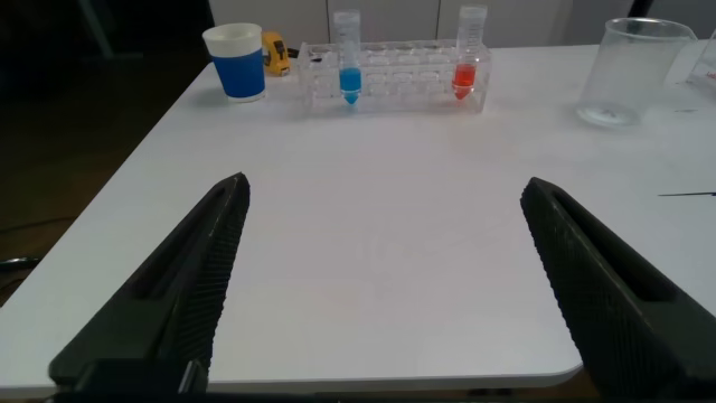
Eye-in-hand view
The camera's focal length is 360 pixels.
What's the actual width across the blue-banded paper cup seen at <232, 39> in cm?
6.4 centimeters
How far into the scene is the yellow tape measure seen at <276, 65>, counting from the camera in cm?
58.6 centimeters
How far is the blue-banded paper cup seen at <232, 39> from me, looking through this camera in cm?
45.9 centimeters
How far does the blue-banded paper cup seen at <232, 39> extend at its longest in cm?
10.7 centimeters
